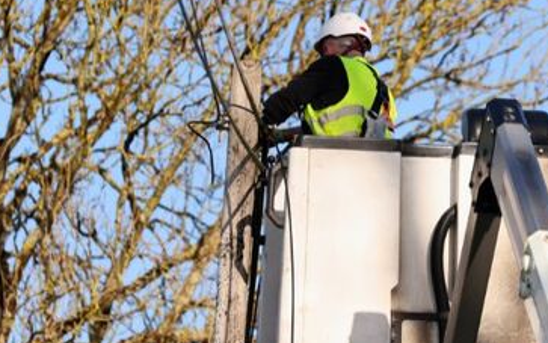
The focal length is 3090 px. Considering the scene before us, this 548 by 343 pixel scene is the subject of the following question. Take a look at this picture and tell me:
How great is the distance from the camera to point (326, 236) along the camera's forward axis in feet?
38.5

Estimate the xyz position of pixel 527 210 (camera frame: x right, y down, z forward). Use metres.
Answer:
(0.70, 0.11, 8.53)

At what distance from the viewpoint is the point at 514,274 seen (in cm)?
1141

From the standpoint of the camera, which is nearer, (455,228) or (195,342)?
(455,228)

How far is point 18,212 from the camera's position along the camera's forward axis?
26.4 meters

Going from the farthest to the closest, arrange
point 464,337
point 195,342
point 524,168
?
point 195,342, point 464,337, point 524,168

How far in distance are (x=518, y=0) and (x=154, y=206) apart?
538 centimetres

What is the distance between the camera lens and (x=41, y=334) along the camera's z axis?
24.0 meters

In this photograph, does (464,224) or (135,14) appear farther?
(135,14)

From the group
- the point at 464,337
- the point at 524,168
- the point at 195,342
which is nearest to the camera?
the point at 524,168

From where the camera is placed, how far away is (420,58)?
94.2 feet

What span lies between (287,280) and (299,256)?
0.12 m

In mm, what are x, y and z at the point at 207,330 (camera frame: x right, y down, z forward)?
(-546, 1303, 25425)

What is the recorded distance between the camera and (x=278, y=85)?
27.4 metres

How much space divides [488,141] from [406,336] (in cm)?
195

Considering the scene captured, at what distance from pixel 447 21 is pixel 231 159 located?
15.0 meters

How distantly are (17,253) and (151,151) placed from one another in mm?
1619

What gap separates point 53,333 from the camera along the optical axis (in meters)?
23.9

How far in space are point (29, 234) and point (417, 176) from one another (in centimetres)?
1413

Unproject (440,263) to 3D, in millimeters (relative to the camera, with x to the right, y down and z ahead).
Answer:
(625, 347, 11625)

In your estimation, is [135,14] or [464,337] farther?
[135,14]

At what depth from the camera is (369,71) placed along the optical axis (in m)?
14.3

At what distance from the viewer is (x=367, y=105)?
46.0 ft
